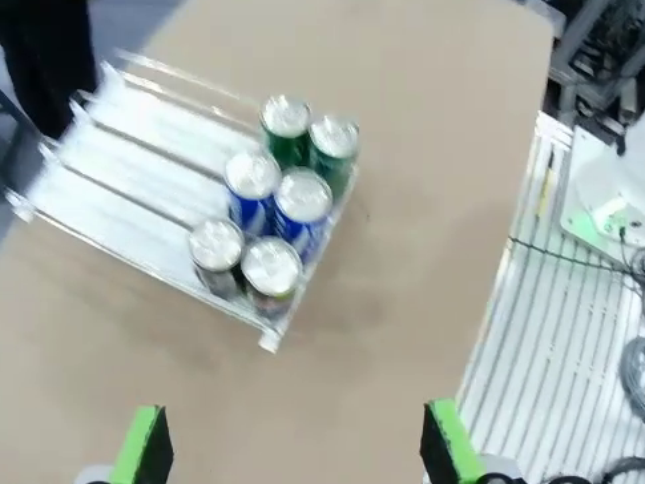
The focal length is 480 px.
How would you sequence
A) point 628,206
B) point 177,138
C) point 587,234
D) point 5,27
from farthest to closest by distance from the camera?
point 5,27 → point 587,234 → point 628,206 → point 177,138

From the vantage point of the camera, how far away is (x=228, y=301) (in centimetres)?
52.7

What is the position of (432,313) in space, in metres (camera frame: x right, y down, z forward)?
(0.134, 0.085, 0.565)

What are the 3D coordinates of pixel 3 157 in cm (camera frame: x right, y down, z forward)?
(-117.7, -32.8, 148.5)

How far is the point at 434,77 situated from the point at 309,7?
232 millimetres

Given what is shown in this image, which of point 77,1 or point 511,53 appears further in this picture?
point 77,1

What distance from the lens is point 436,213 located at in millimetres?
612

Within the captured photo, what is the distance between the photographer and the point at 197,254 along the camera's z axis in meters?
0.427

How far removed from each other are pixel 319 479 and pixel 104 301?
1.055ft

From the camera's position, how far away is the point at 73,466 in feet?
1.475

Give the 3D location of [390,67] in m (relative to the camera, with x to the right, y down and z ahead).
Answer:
(0.104, -0.264, 0.690)

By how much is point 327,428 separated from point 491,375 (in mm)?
308

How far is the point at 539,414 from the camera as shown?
665 millimetres

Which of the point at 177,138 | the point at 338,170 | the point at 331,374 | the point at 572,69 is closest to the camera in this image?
the point at 338,170

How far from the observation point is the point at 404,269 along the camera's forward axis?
0.580 meters

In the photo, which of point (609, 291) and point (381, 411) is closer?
point (381, 411)

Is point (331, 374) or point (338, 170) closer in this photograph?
point (338, 170)

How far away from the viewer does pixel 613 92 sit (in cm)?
170.7

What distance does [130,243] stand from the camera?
1.785ft

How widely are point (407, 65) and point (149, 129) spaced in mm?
392

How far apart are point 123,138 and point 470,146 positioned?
48.1cm

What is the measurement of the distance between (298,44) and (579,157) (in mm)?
572

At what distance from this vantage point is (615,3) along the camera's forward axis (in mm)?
1780
